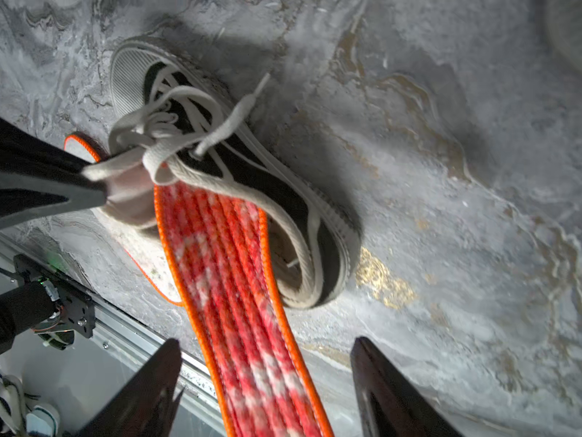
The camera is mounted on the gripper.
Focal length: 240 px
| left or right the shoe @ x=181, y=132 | Left |
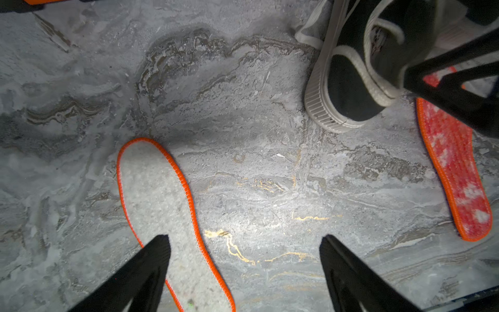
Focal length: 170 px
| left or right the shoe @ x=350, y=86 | Right |
